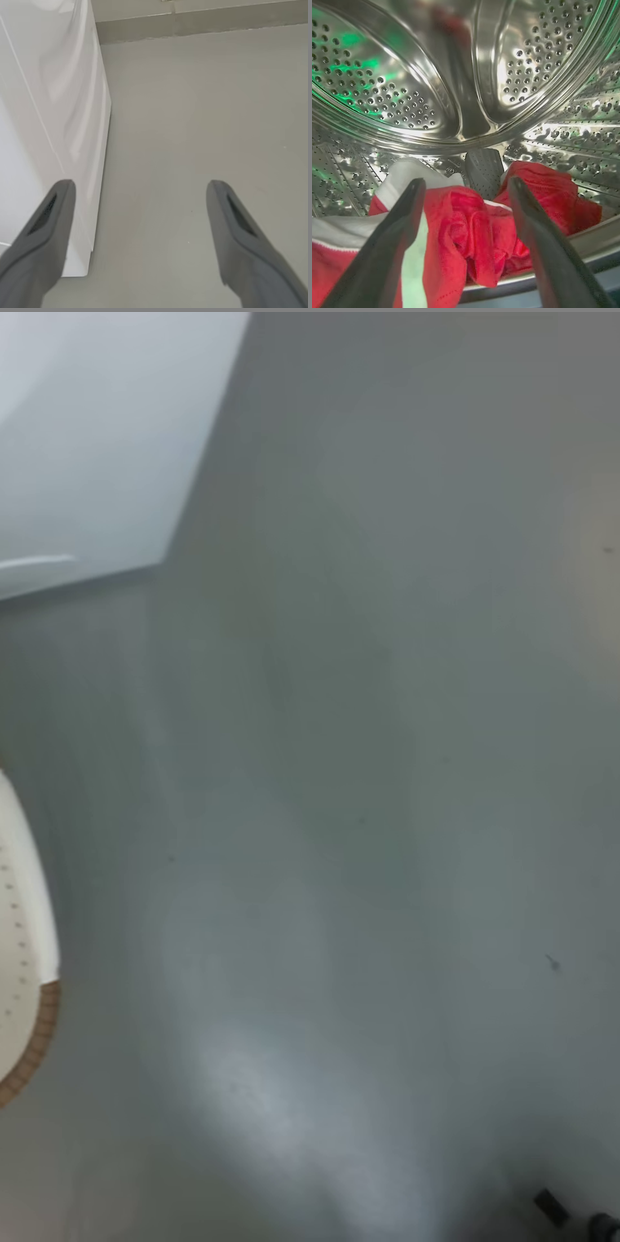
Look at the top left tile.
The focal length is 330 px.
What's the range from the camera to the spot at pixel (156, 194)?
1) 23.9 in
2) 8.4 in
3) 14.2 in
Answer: 1
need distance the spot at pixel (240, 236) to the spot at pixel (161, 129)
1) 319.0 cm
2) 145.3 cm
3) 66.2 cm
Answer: 3
